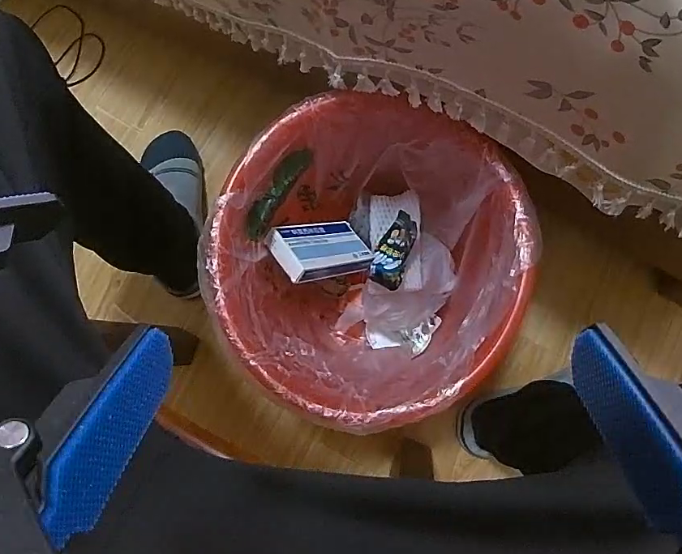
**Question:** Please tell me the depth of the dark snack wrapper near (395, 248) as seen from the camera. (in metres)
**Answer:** Approximately 0.60 metres

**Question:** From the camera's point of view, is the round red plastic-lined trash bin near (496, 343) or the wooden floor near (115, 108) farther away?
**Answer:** The wooden floor

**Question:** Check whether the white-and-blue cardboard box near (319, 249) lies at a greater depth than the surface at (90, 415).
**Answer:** Yes

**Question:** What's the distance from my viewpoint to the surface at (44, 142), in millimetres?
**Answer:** Approximately 317 millimetres

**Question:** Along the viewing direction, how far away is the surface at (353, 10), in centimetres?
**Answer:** Approximately 34 centimetres

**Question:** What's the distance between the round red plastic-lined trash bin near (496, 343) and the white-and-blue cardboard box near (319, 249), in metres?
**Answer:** Approximately 0.24 metres

